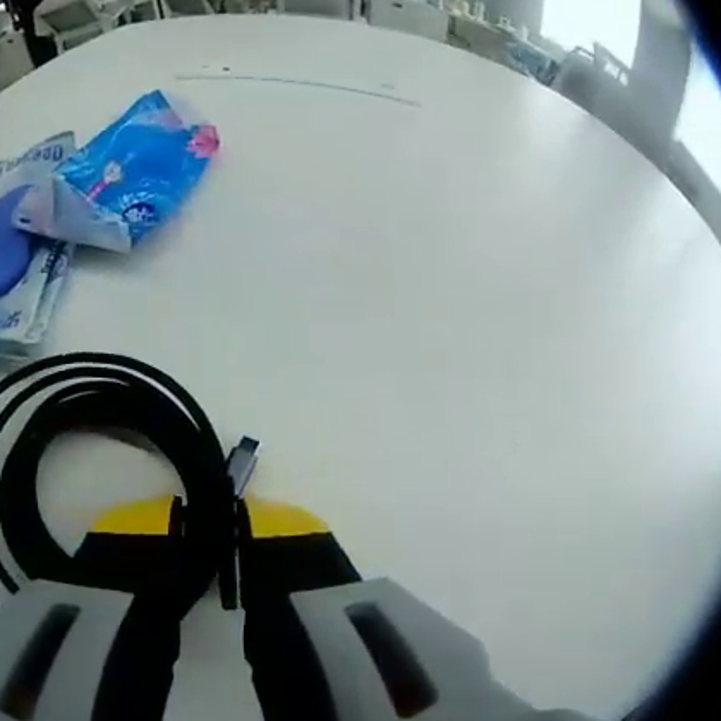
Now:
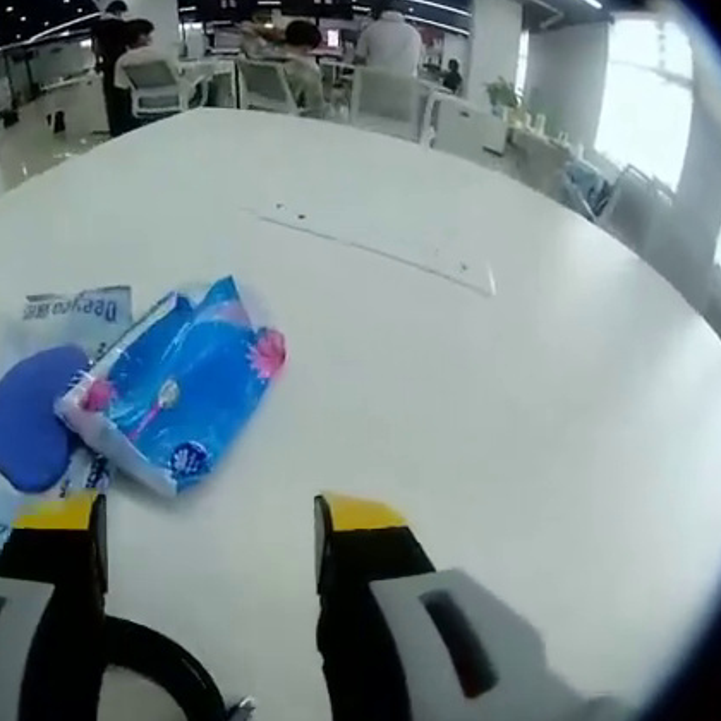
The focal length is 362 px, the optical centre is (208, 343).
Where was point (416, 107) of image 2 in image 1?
[344, 1]
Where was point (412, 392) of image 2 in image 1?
[349, 156]
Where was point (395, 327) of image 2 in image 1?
[323, 120]
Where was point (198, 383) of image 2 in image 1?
[139, 167]
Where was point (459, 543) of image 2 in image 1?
[435, 262]
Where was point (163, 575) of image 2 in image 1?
[130, 323]
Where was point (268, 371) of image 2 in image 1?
[204, 153]
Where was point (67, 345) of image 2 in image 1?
[22, 185]
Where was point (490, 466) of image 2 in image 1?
[445, 206]
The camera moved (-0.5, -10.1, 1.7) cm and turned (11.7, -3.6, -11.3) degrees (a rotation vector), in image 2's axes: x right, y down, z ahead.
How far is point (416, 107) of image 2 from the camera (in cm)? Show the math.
Same point in image 1: (344, 1)
Lens distortion: too large to triangulate
Estimated depth ≈ 147.3 cm
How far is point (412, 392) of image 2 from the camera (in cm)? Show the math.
Same point in image 1: (349, 156)
Lens distortion: too large to triangulate
Estimated depth ≈ 22.5 cm
